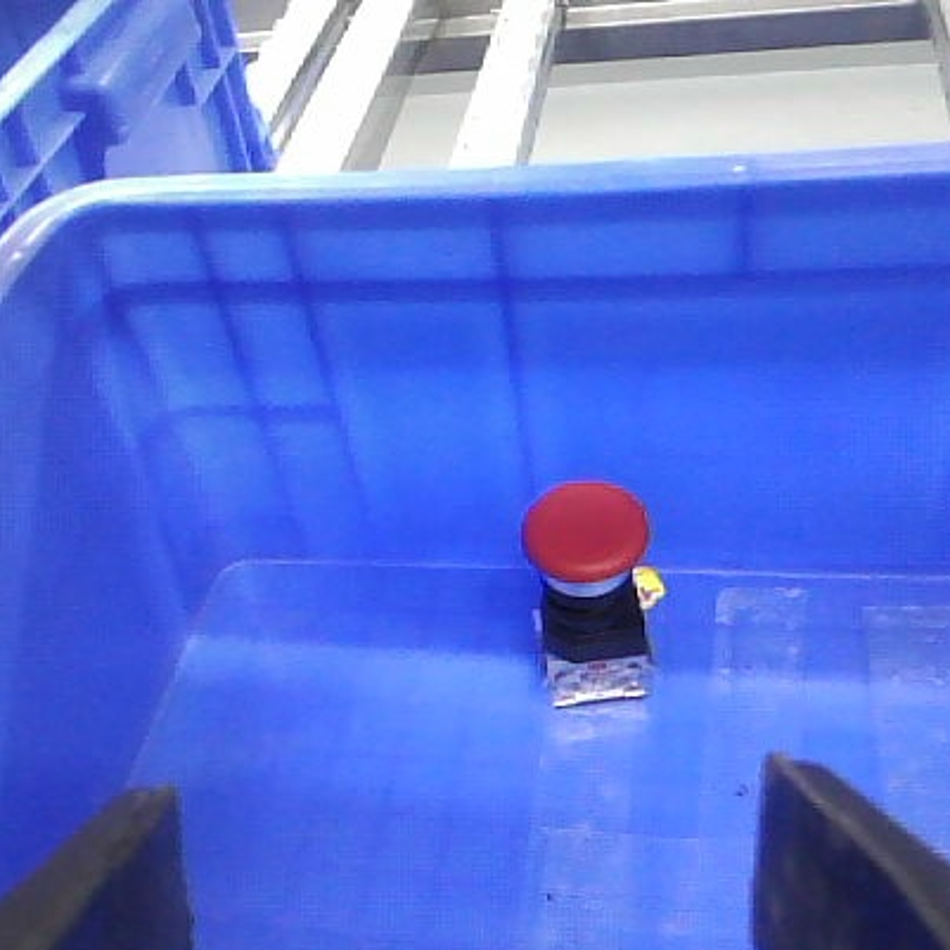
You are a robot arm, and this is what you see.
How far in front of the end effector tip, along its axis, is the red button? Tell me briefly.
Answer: 22.1 centimeters or so.
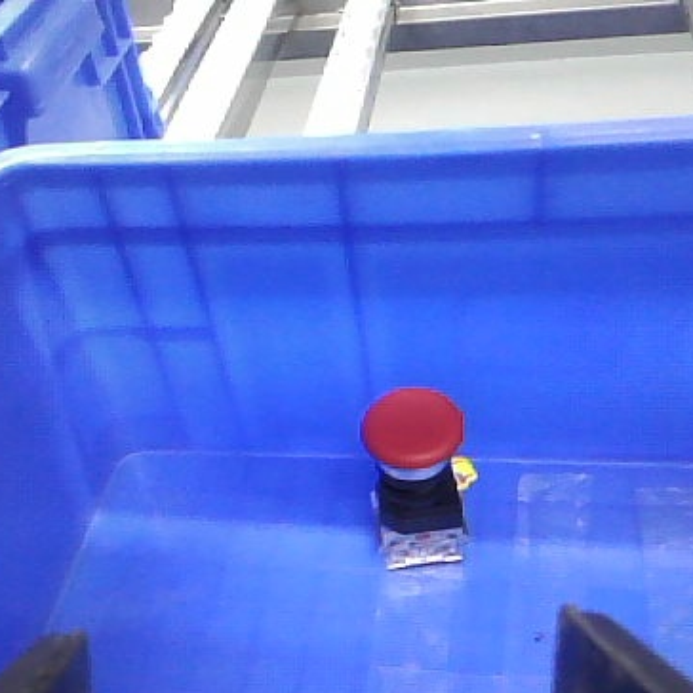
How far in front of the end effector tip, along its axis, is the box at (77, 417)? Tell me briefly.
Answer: 29.1 centimeters or so.
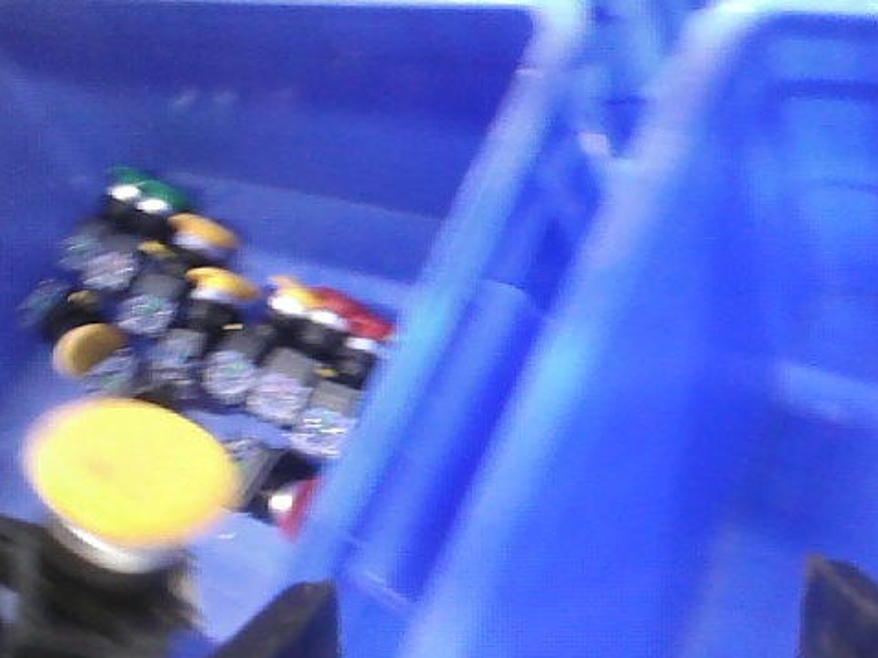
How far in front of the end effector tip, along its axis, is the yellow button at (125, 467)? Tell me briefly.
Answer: 7.0 centimeters or so.
